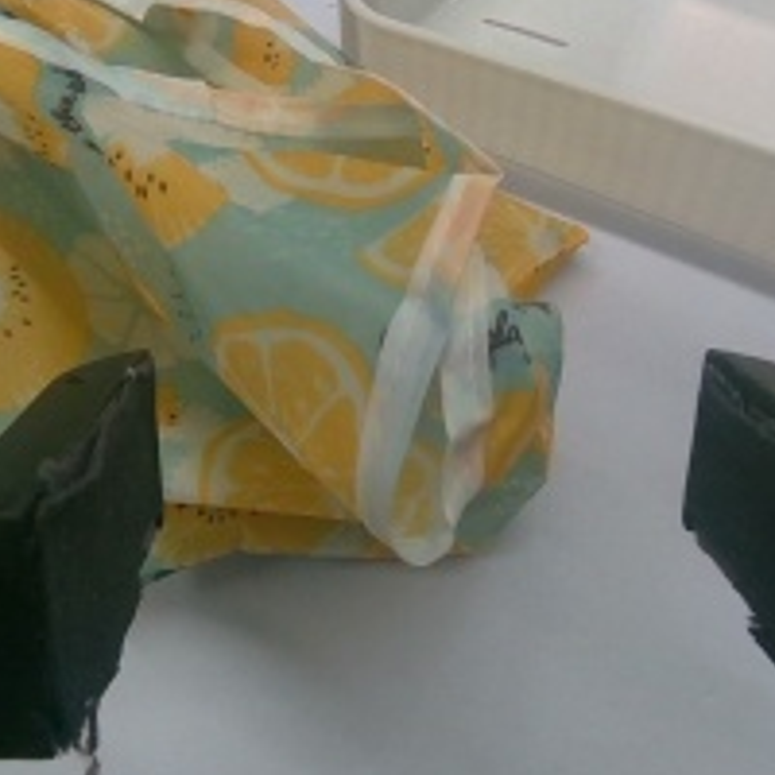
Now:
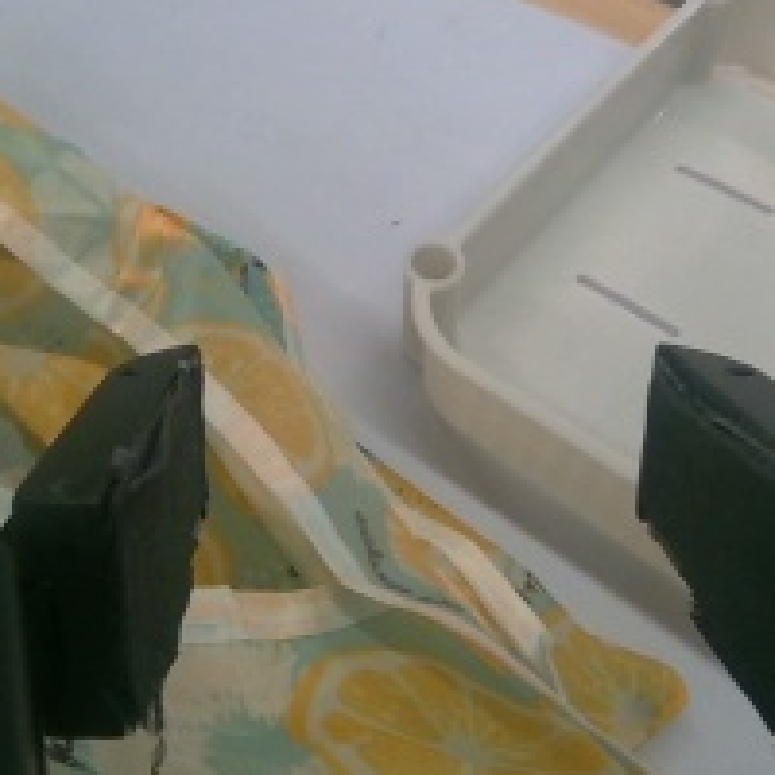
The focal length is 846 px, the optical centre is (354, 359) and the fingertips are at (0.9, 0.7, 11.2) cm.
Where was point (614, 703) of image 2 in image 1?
[527, 231]
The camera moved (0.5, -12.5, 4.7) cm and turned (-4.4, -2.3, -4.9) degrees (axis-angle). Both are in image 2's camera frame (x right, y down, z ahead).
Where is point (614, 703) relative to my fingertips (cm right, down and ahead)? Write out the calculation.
In image 1: (527, 231)
Lens distortion: small
With the camera's turn undone = (527, 231) rotated by (4.4, 2.3, 4.9) degrees = (579, 179)
Parallax in y = 179 − 703 = -524 px
Pixels from centre = 179 − 359 = -180 px
Depth = (focal length × move down − pixels from centre × move ahead) ÷ parallax = (846 × (-12.5) − (-180) × 4.7) ÷ (-524) = (-10575 − (-846)) ÷ (-524) = -9729 ÷ (-524) = 18.6 cm
Right of the camera = (x − centre x) × depth ÷ focal length = (614 − 354) × 18.6 ÷ 846 = 5.7 cm
Down from the camera = (y − centre y) × depth ÷ focal length = (703 − 359) × 18.6 ÷ 846 = 7.6 cm
From the fingertips = (right, down, depth) − fingertips = (5.7, 7.6, 18.6) − (0.9, 0.7, 11.2) = (4.8, 6.9, 7.4) cm
Is that point where the fingertips would close? no
